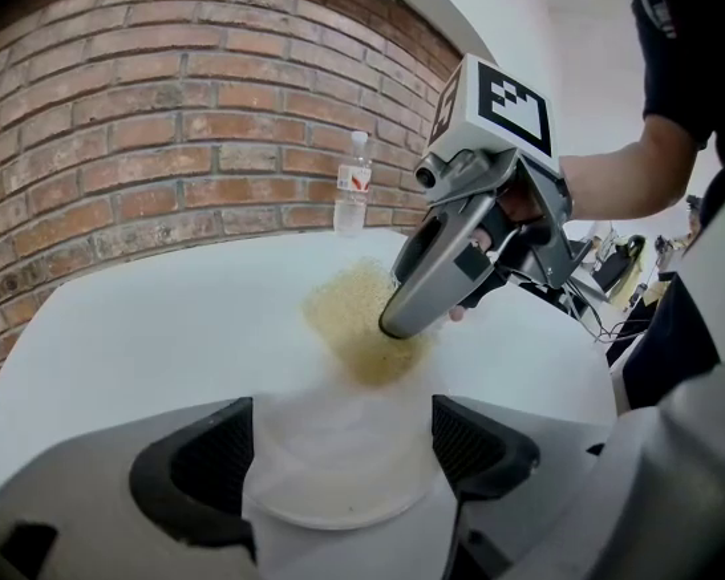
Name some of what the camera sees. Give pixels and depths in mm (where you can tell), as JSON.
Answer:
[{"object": "round white plate", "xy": [320, 490]}, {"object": "white rounded tabletop", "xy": [160, 323], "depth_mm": 139}]

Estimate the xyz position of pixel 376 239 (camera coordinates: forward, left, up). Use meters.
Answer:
(0.477, -0.034, 0.121)

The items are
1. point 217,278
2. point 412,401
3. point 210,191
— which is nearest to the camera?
point 412,401

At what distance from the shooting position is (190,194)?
0.864 ft

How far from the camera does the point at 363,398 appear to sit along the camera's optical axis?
12.1cm

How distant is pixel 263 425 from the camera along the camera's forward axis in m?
0.09

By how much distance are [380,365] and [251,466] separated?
100mm

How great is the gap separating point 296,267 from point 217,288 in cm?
11.4

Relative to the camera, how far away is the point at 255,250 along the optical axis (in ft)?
1.05

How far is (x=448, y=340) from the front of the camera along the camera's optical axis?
0.614ft

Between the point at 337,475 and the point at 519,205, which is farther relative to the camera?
the point at 519,205

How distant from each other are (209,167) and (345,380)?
40.1 cm

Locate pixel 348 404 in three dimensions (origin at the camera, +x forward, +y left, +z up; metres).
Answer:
(0.116, 0.008, -0.073)

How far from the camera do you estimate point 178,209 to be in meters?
0.26

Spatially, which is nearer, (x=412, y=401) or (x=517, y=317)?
(x=412, y=401)

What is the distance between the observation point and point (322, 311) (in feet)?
0.41

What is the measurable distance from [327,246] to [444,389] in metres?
0.32

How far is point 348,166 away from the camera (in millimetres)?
384
